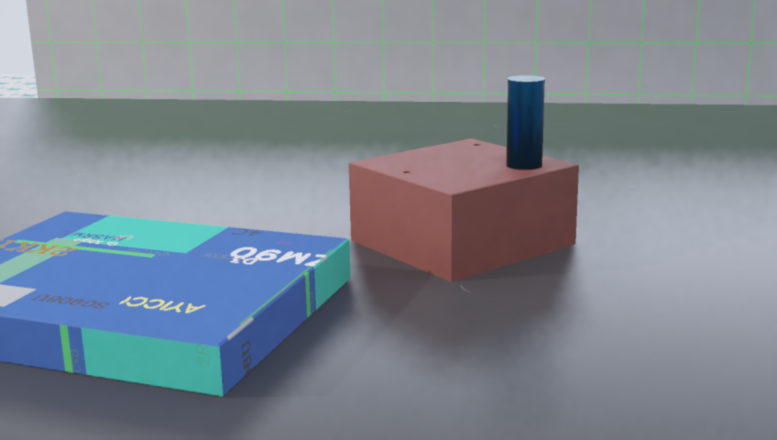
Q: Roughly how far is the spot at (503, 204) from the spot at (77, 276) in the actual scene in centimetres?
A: 19.5 cm.
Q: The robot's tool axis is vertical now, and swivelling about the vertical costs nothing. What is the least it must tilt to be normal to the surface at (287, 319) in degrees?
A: 90 deg.
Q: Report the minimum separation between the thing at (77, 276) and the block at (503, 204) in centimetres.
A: 3.4 cm.
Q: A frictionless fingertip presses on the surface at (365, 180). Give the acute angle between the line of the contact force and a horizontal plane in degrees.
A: 0 deg.
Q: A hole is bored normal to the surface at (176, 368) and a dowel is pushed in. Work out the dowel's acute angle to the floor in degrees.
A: 0 deg.
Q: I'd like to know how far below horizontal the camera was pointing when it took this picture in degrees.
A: 17 deg.
